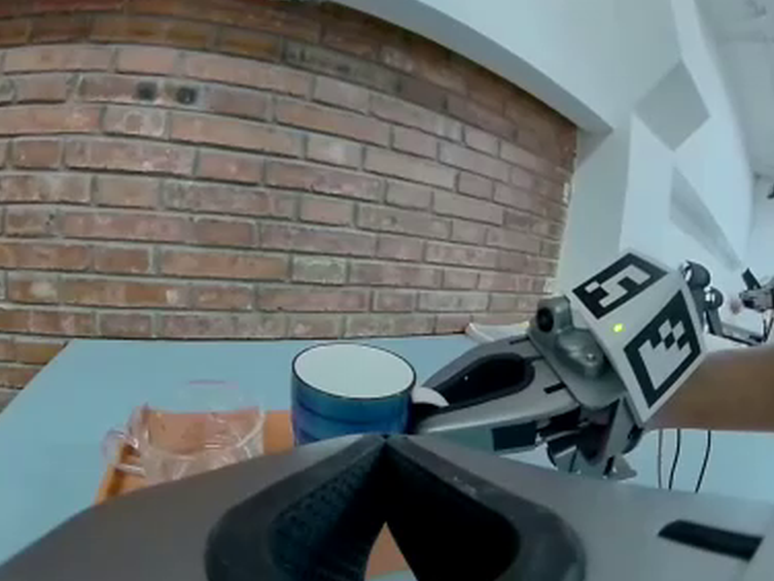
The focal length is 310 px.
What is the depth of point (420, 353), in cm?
63.7
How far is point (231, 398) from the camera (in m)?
0.382
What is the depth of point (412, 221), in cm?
66.5
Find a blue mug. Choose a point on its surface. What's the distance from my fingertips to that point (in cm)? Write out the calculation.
Where the fingertips would meet: pixel (397, 430), depth ≈ 11.0 cm
Blue mug: pixel (350, 388), depth ≈ 16.2 cm
Ahead = object depth - fingertip depth = 16.2 - 11.0 = 5.2 cm
Right of the fingertips ≈ -2.2 cm
Down from the fingertips ≈ 0.1 cm
Total distance = √(ahead² + right² + down²) = √(5.2² + (-2.2)² + 0.1²) = 5.6 cm
